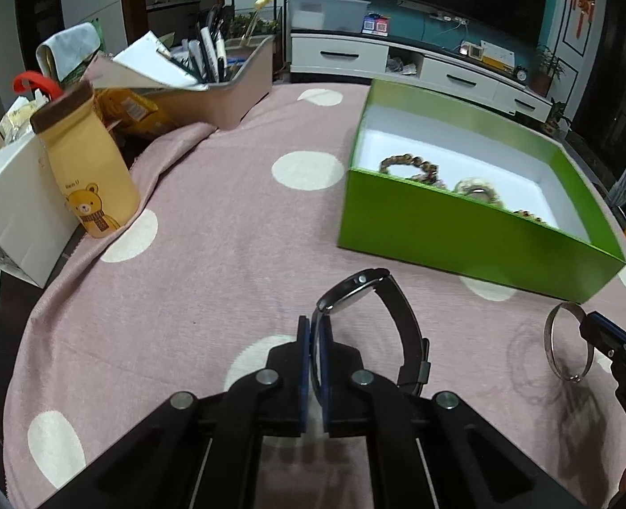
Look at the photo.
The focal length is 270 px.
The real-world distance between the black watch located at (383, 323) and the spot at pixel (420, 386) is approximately 7cm.
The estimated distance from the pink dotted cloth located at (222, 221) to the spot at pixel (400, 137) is 24cm.
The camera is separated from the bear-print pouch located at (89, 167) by 16cm.
